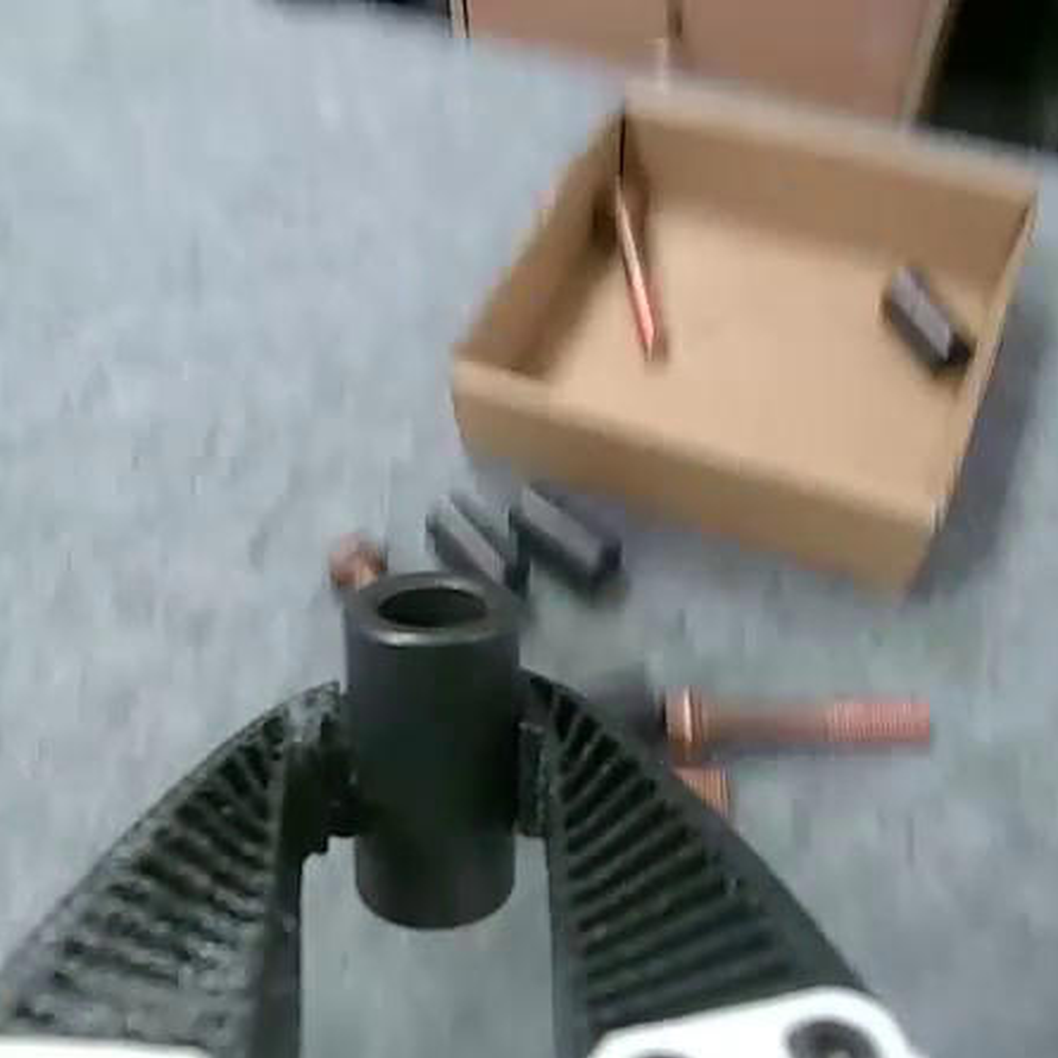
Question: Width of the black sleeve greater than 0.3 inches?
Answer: Yes

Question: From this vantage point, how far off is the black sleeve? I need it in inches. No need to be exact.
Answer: 5 inches

